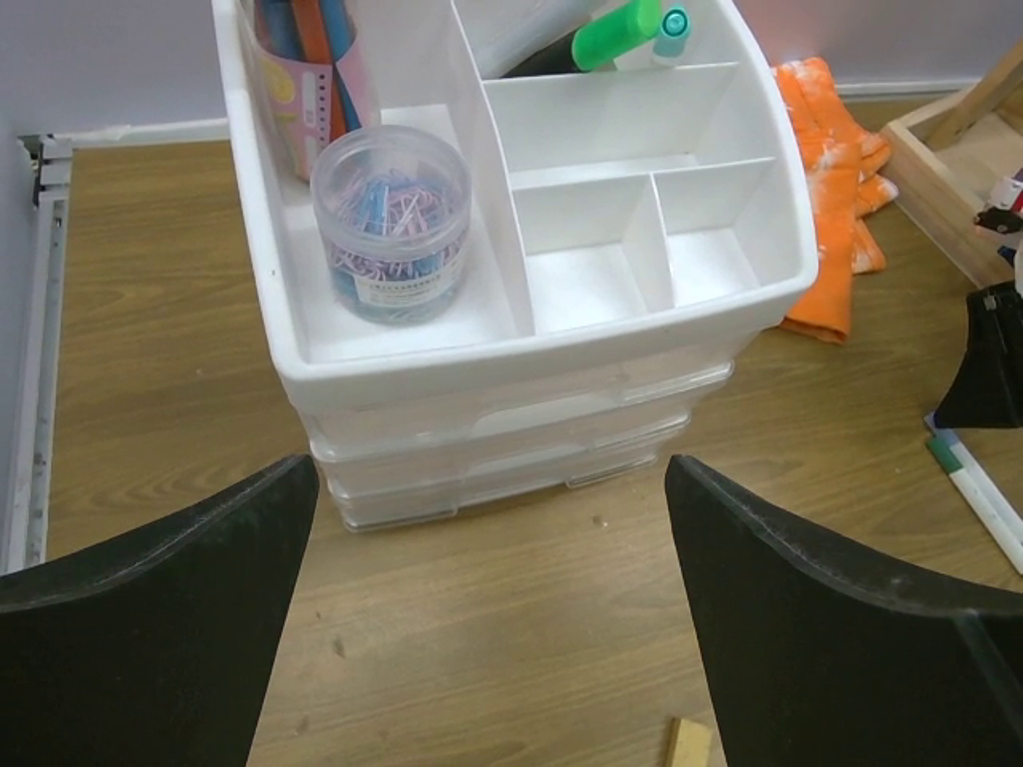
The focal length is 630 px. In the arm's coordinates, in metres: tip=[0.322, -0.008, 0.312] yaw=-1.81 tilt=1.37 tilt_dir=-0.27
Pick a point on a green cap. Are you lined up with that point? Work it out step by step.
Green cap: at (627, 27)
Spot straight below the gripper: (447, 631)
Offset right in the image ~ 0.053 m
Offset up in the image ~ 0.193 m
Image right, in the arm's axes = (cos(yaw), sin(yaw)) = (cos(-1.81), sin(-1.81)) = (-0.237, -0.972)
Image up, in the arm's axes = (-sin(yaw), cos(yaw)) = (0.972, -0.237)
Move = offset right * image right + offset up * image up = 0.053 * (-0.237, -0.972) + 0.193 * (0.972, -0.237) = (0.175, -0.097) m
New position = tip + move = (0.322, -0.008) + (0.175, -0.097) = (0.497, -0.105) m
Length of the move = sqrt(0.175**2 + (-0.097)**2) = 0.200 m
Lined up (within 0.02 m)? 0.200 >= 0.02, so no
